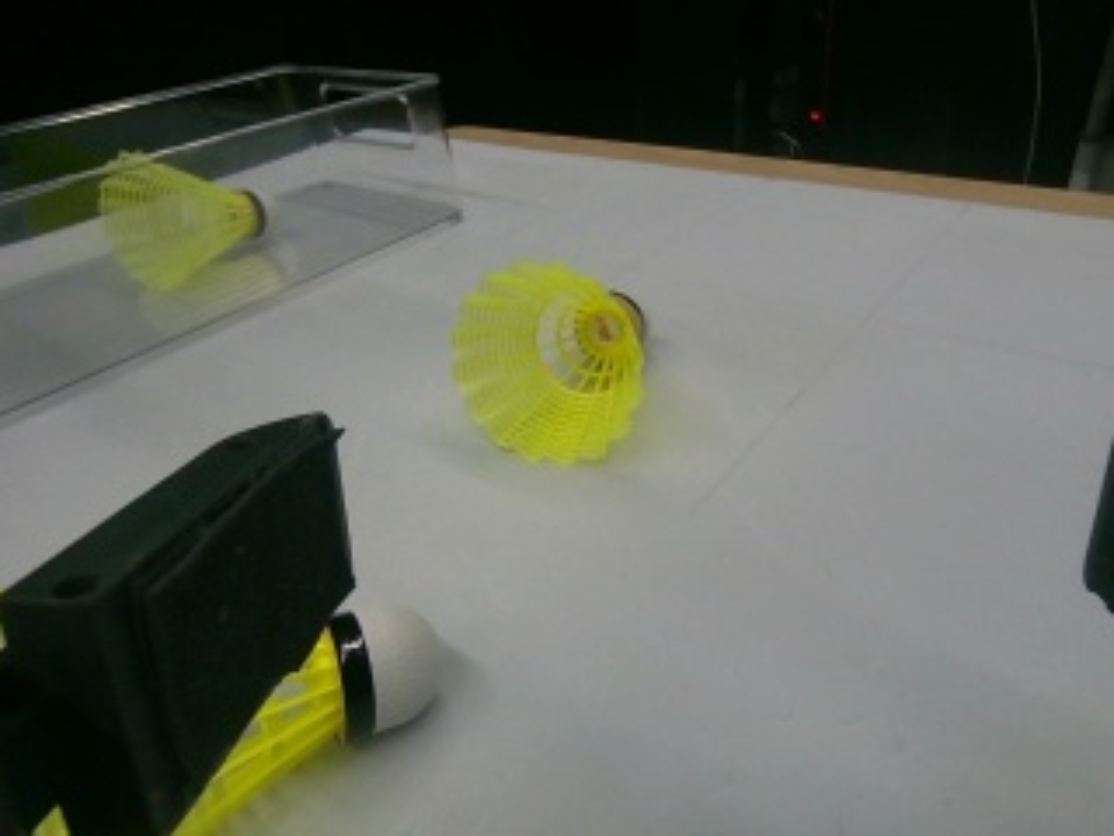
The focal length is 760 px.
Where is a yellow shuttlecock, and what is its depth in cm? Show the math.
Location: (548, 332)
Edges: (550, 266), (550, 458)
Size in the image = 458 - 266 = 192 px
Actual size ≈ 5.9 cm
Depth = focal length · actual size / size in the image = 760 · 5.9 / 192 = 23.4 cm
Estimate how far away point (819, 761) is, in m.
0.154
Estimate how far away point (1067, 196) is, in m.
0.434
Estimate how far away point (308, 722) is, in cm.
15.2
